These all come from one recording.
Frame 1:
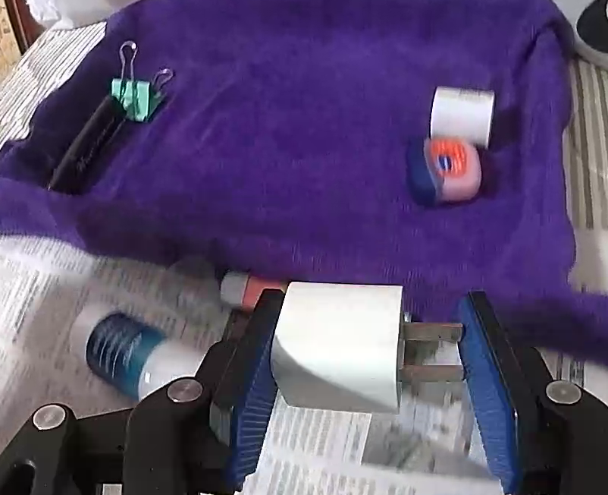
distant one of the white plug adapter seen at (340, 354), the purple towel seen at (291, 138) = The purple towel
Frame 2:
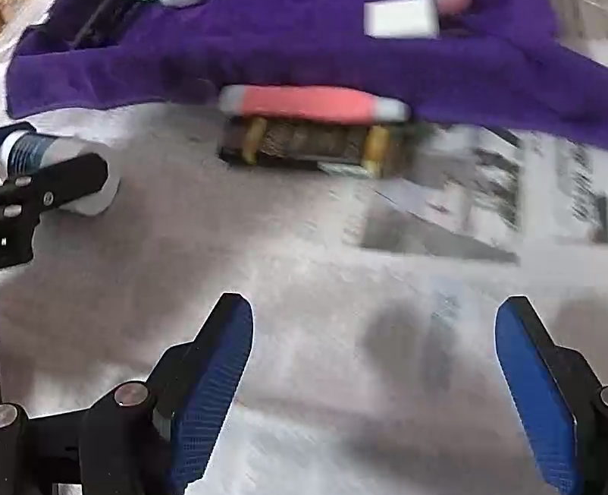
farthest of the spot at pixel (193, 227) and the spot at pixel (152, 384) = The spot at pixel (193, 227)
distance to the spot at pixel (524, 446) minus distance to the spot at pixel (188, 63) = -88 mm
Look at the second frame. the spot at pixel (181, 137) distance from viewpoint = 231 mm
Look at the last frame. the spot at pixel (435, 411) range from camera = 138 mm
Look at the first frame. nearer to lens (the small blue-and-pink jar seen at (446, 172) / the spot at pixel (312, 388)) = The spot at pixel (312, 388)
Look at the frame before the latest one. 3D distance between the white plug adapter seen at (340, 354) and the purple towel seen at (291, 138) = 189 mm
